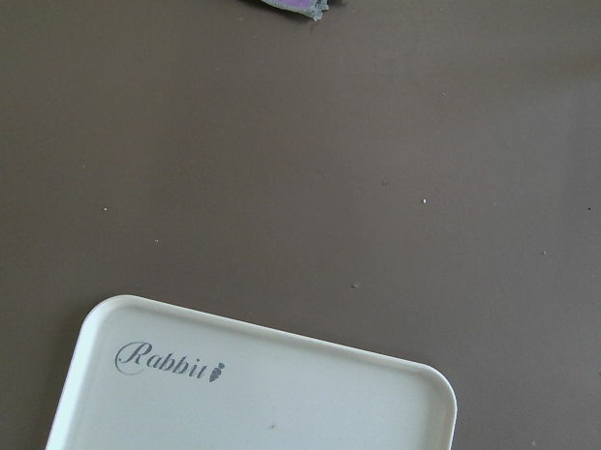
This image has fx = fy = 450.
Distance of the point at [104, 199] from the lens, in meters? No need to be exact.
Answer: approximately 0.39 m
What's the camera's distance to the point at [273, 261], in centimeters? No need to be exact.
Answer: approximately 38 cm
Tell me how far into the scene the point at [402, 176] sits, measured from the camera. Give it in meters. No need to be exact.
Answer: approximately 0.40 m
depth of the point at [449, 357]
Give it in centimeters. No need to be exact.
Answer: approximately 38 cm
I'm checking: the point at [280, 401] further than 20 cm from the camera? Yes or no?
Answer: yes
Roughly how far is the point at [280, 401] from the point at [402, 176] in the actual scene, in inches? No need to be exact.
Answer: approximately 9 in
